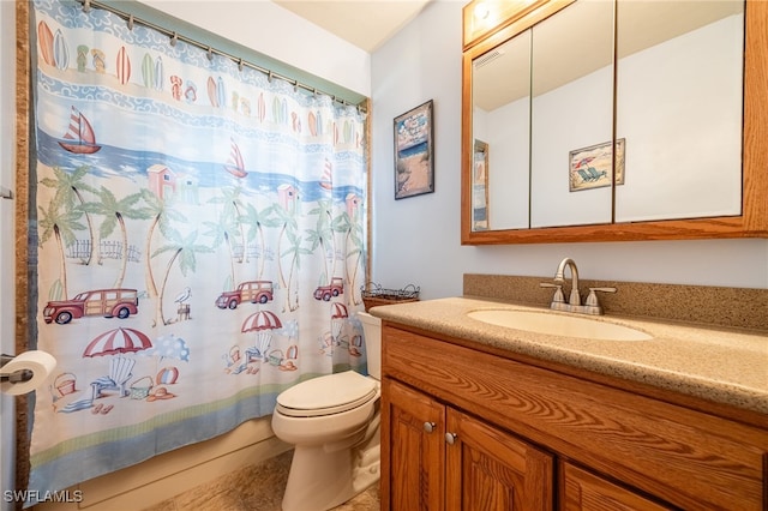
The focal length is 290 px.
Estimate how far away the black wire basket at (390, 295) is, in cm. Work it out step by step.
Opposite edges: (362, 298), (419, 287)
True span ≈ 32.6 cm
Span in pixels = √((419 − 362)² + (298 − 287)²) = 58 px
Depth = focal length × true span / span in pixels = 290 × 32.6 / 58 = 163.0 cm
